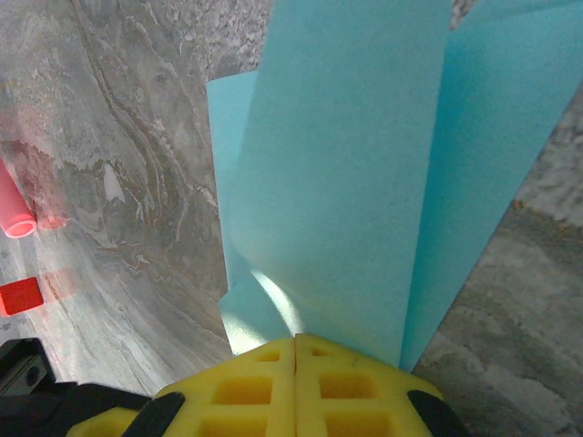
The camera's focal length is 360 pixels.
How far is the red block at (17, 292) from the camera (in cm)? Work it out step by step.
Physical size ~ 3.1 cm
Edge pixels: (14, 281), (23, 312)
Size in the image = sqrt((23 - 14)**2 + (312 - 281)**2) = 32 px
Depth = focal length * physical size / size in the image = 360 * 3.1 / 32 = 34.9 cm
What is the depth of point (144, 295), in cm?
16.5
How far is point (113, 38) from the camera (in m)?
0.130
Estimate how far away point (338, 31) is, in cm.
6.6
